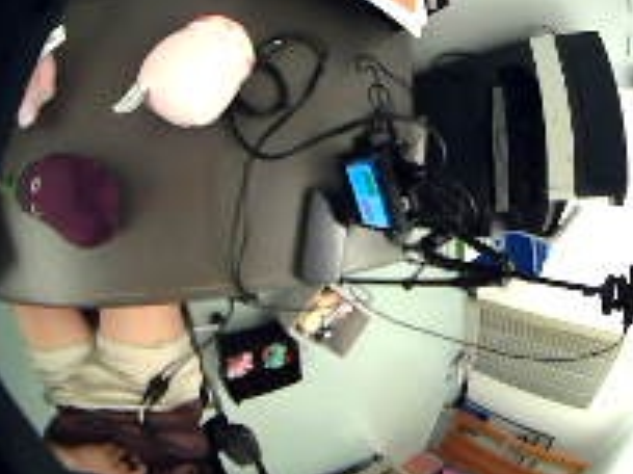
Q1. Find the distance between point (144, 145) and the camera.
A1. 9.6 inches.

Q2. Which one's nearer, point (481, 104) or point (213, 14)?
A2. Point (213, 14).

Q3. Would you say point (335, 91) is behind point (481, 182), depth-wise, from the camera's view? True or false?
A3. False.

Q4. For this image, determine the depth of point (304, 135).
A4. 13.3 inches.

